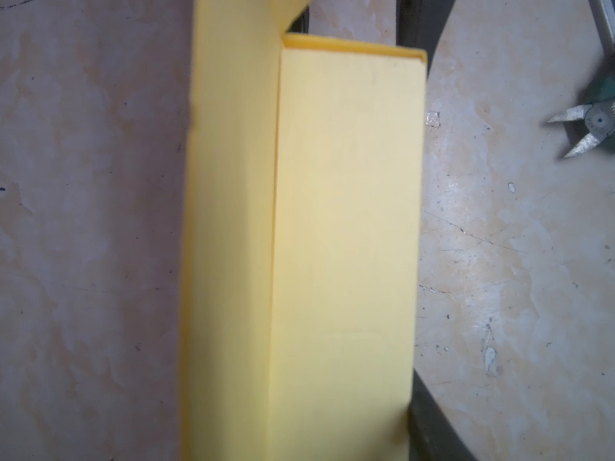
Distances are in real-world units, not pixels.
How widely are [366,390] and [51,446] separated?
27.5 cm

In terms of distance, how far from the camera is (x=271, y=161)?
64mm

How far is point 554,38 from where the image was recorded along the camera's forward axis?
19.6cm

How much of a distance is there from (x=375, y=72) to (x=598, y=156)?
25.1cm

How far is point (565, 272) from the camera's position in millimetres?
182

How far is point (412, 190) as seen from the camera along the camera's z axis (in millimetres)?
65

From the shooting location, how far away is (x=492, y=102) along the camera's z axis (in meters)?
0.20

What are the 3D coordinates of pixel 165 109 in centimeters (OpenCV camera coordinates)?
(-11.5, -9.4, 22.9)

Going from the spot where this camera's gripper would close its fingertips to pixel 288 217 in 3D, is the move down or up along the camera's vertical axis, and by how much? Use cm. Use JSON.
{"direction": "up", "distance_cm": 5.3}

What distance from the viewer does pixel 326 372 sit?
0.218 ft

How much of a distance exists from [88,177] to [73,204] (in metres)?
0.02

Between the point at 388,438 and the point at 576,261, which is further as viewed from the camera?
the point at 576,261

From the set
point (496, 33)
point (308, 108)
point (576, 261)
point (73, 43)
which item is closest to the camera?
point (308, 108)

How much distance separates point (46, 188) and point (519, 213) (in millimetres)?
380

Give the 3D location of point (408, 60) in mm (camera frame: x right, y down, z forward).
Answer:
(27, -42, 65)

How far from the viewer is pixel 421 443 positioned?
0.193 ft

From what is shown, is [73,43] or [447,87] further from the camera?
[73,43]

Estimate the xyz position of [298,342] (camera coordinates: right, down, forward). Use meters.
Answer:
(-0.002, 0.026, 0.066)

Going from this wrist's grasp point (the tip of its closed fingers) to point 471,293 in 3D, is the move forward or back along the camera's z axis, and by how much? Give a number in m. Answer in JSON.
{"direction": "forward", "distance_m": 0.095}

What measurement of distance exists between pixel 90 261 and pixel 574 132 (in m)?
0.40

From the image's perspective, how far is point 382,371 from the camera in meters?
0.07

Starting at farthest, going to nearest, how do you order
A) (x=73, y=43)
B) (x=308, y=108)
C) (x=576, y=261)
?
(x=73, y=43), (x=576, y=261), (x=308, y=108)

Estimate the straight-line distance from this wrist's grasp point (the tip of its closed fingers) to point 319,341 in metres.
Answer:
0.04

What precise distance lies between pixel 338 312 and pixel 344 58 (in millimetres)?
61

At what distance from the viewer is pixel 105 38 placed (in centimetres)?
24.0

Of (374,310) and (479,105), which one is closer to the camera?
(374,310)

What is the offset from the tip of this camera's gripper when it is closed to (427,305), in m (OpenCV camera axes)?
(0.083, 0.004, 0.098)
